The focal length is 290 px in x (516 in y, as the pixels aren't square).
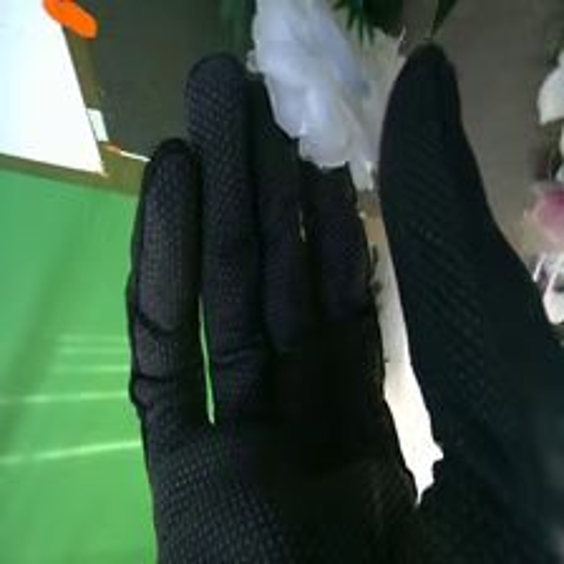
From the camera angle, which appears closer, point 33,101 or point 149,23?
point 149,23

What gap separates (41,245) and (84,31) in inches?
44.00

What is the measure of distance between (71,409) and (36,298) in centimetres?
24.7

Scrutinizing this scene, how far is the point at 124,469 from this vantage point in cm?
109.6

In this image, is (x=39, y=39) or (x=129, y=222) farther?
(x=129, y=222)

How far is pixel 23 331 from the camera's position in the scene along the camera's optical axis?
952mm

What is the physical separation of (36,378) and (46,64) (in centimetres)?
111.7

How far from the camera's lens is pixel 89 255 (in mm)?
1038

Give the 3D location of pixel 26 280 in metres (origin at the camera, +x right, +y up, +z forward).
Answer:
(-0.874, -0.001, 0.954)

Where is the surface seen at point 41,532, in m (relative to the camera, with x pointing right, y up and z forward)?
(-0.848, -0.496, 0.986)

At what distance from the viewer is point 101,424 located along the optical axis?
41.78 inches

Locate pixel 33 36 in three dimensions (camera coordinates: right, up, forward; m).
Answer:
(-0.125, 0.069, 0.141)

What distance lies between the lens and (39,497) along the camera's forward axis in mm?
980

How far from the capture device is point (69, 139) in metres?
0.23

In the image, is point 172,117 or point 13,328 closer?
point 172,117

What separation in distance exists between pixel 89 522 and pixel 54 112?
116.6 cm

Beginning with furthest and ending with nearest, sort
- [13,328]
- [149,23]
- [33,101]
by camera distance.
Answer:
1. [13,328]
2. [33,101]
3. [149,23]

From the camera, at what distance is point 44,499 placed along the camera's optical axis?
0.99 metres

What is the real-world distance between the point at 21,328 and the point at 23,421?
0.586 ft

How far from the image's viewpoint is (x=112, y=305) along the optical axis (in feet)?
3.53

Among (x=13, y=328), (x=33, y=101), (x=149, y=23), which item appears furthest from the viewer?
(x=13, y=328)

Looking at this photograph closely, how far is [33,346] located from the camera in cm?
96.5

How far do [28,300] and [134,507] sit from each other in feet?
1.85
